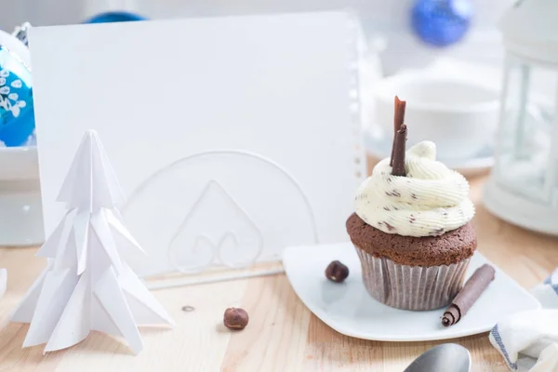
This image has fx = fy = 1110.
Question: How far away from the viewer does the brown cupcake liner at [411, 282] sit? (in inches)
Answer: 24.8 inches

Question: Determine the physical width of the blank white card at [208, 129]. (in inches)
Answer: 8.2 inches

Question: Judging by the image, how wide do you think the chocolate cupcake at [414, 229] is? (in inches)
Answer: 2.8 inches

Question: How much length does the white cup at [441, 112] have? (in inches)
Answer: 3.6 inches

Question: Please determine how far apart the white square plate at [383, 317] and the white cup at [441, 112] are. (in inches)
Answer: 8.5 inches

